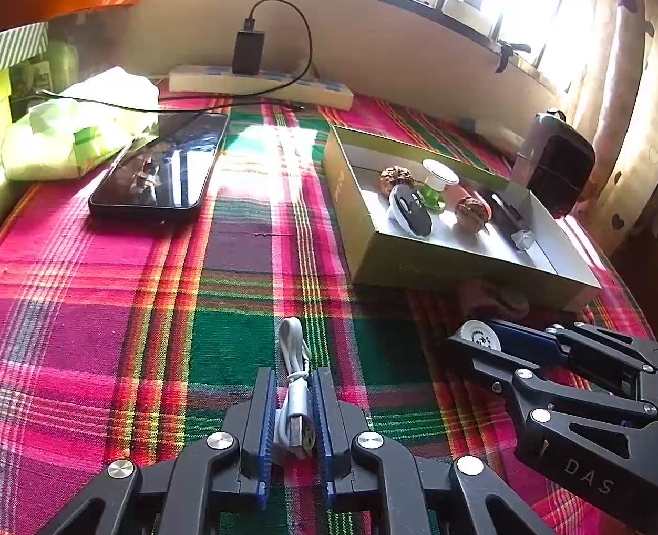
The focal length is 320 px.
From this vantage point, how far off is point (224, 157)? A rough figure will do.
Looks like 24 centimetres.
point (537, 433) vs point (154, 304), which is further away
Point (154, 304), I'd say.
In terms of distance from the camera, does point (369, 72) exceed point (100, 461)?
Yes
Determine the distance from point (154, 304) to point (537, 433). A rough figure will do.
It's about 16 centimetres.
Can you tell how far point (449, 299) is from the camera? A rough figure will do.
19 centimetres.
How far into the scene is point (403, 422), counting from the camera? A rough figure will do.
About 13 centimetres.
